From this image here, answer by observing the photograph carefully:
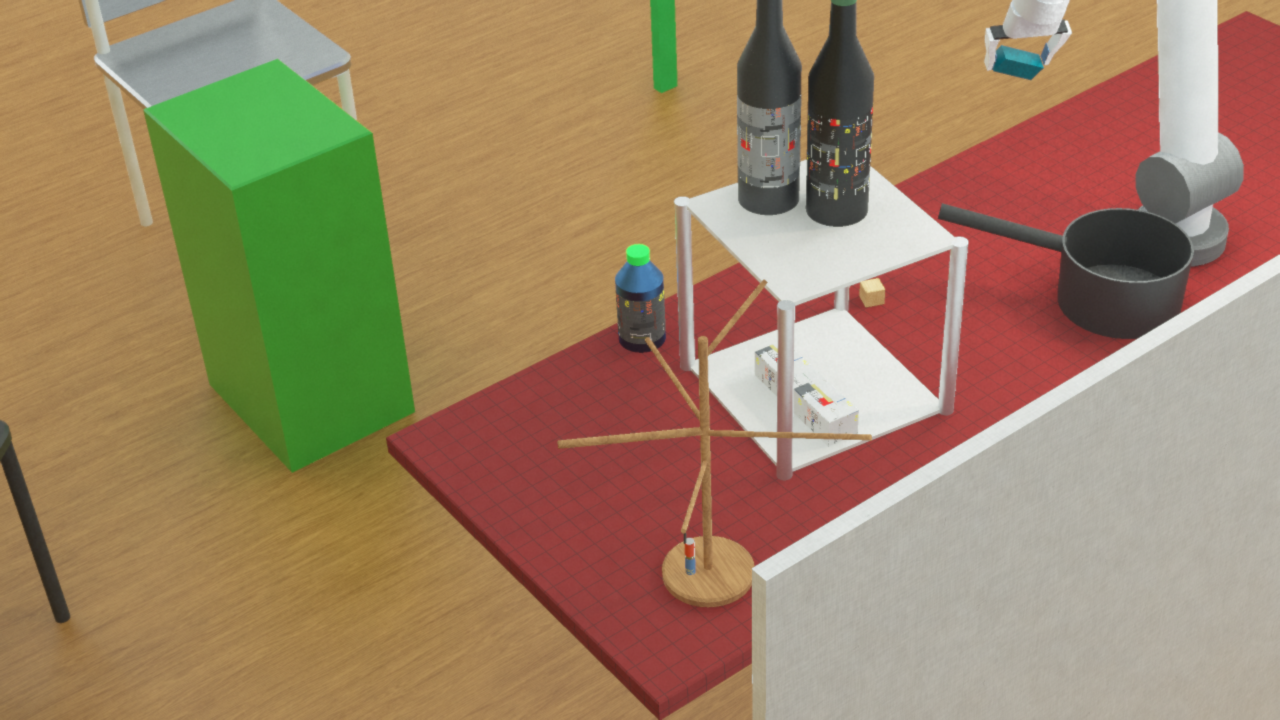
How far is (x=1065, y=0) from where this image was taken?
2.599 m

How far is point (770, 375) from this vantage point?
2.385 meters

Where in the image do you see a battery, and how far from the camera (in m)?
(690, 556), 1.884 m

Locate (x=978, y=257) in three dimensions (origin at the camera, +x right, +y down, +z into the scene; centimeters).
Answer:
(47.7, -14.4, 261.7)

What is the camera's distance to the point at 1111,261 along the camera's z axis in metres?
2.582

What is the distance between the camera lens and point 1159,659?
2305mm

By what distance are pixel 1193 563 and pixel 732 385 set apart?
611 millimetres

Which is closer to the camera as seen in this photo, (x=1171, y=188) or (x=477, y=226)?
(x=1171, y=188)

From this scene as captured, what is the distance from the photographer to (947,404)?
92.38 inches

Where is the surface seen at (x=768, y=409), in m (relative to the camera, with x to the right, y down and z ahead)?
(0.164, 0.063, 2.372)

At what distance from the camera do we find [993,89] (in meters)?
4.696

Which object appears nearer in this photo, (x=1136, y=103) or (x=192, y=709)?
(x=1136, y=103)

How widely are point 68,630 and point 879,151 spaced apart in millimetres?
2205

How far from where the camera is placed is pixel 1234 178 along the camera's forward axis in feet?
8.328

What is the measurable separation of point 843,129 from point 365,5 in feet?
10.731

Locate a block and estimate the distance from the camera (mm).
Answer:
(1017, 63), 2742 mm

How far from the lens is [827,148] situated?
7.115 feet

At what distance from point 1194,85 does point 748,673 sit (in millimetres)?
1309

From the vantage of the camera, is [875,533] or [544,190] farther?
[544,190]
